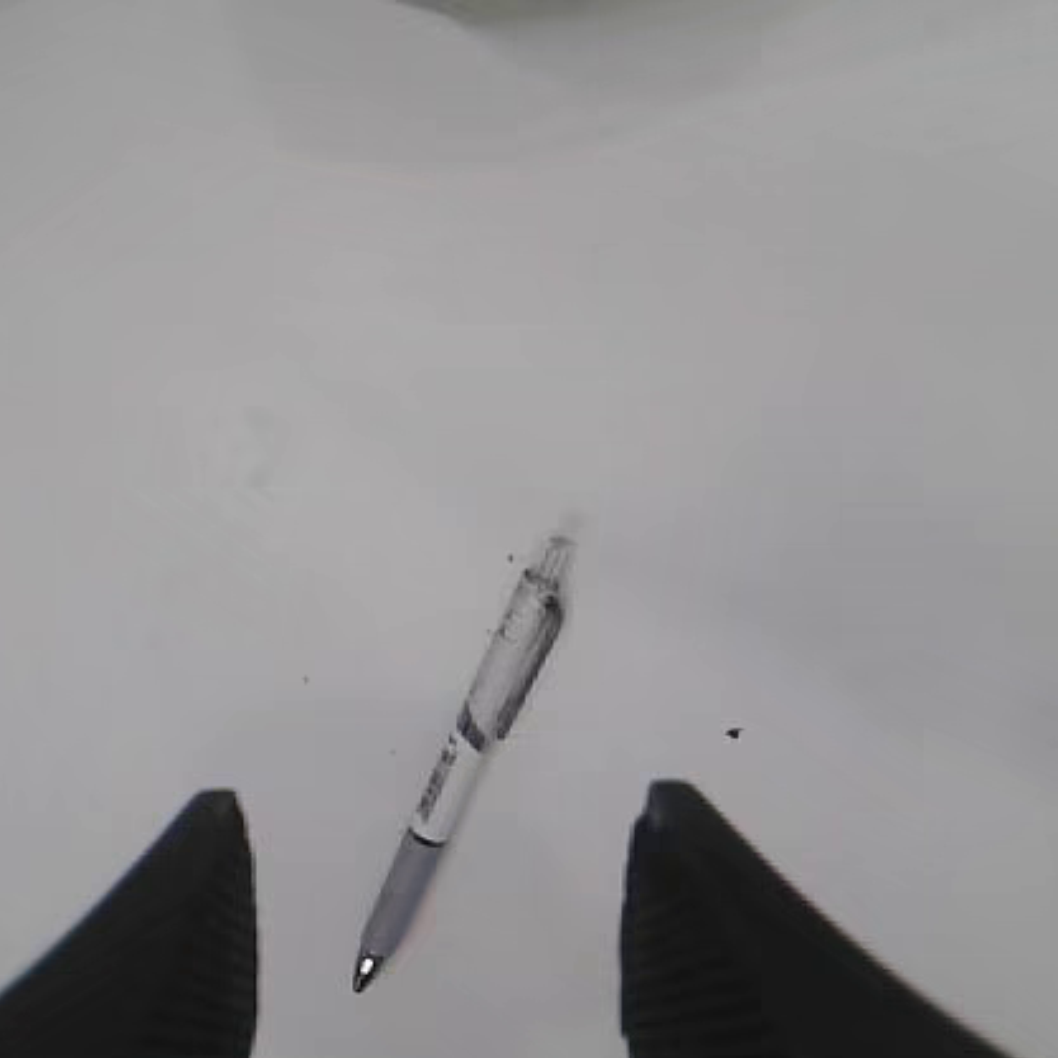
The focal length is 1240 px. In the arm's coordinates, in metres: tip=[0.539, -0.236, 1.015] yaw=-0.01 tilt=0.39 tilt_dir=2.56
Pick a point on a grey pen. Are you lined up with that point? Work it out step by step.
Grey pen: pixel (534, 615)
Where the gripper would land: (689, 480)
Gap right in the image: about -0.039 m
Gap up in the image: about -0.037 m
Image right, in the arm's axes = (cos(yaw), sin(yaw)) = (cos(-0.01), sin(-0.01)) = (1.000, -0.010)
Image up, in the arm's axes = (-sin(yaw), cos(yaw)) = (0.010, 1.000)
Move = gap right * image right + gap up * image up = -0.039 * (1.000, -0.010) + (-0.037) * (0.010, 1.000) = (-0.039, -0.037) m
Goal = tip + move = (0.539, -0.236) + (-0.039, -0.037) = (0.500, -0.273) m
Length of the move = sqrt((-0.039)^2 + (-0.037)^2) = 0.054 m
Lined up (within 0.02 m)? 0.054 >= 0.02, so no
